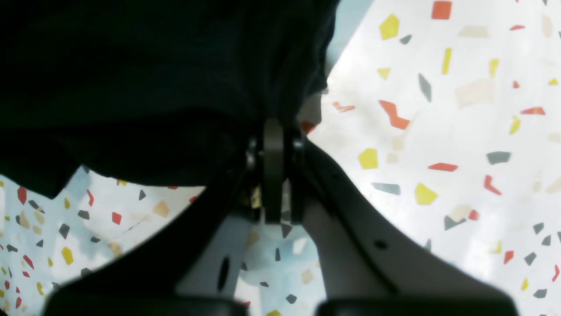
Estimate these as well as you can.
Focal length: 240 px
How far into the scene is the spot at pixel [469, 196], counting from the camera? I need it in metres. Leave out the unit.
0.132
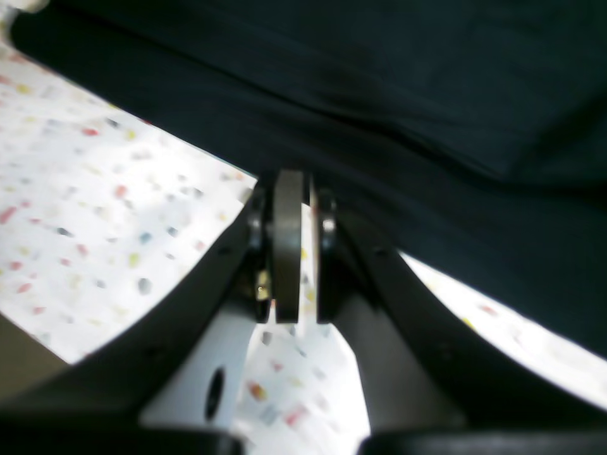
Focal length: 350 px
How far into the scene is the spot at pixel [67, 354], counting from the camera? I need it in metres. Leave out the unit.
0.276
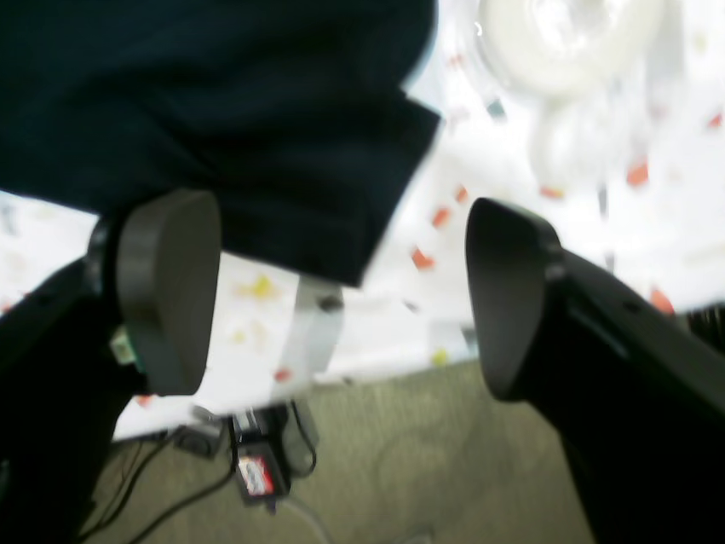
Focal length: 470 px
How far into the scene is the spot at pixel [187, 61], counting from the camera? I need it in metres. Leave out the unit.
0.187
